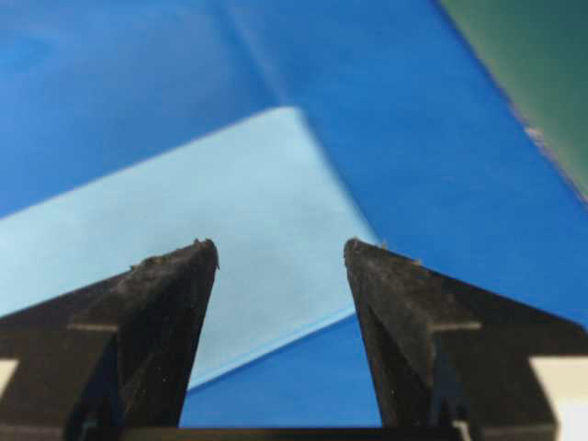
For this photo, is the surface at column 525, row 182 or the surface at column 258, row 347 closer to the camera?
Answer:
surface at column 258, row 347
Give me the range from the camera to the surface at column 83, row 245. Report lengths in cm.
Answer:
36.4
Which is farther out, the surface at column 194, row 31 or the surface at column 442, row 236?
Answer:
surface at column 194, row 31
Who's closer to the camera, the surface at column 509, row 221 or the surface at column 512, row 73?
Answer:
surface at column 509, row 221
what's the real distance the surface at column 509, row 221 to the surface at column 525, row 182
Report lengths in cm.
Answer:
3.3
